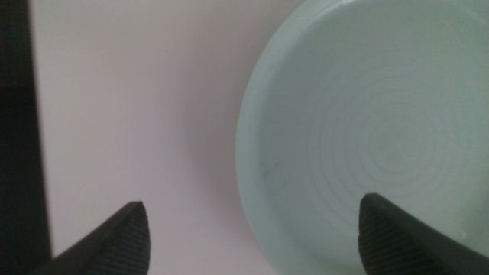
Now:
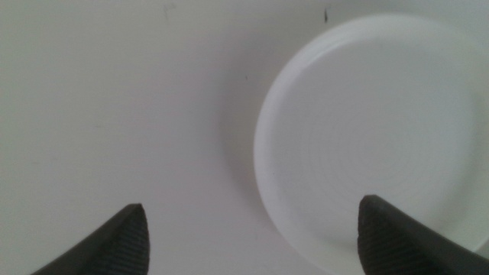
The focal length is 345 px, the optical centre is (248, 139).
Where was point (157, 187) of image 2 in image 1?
out of view
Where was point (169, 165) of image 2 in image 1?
out of view
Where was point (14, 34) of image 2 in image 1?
out of view
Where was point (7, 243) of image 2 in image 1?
[323, 49]
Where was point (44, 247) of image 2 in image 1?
[371, 63]
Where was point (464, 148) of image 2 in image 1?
out of view
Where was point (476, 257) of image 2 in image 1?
on the gripper
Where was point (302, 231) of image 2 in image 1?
out of view
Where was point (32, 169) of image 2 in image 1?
out of view
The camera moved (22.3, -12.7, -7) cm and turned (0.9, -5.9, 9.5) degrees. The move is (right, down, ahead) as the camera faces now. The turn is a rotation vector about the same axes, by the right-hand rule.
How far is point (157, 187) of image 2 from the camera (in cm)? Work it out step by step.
Match in image 1: out of view, so can't triangulate
Estimated depth ≈ 24.8 cm
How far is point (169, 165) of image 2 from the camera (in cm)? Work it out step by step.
Match in image 1: out of view, so can't triangulate
Estimated depth ≈ 24.8 cm
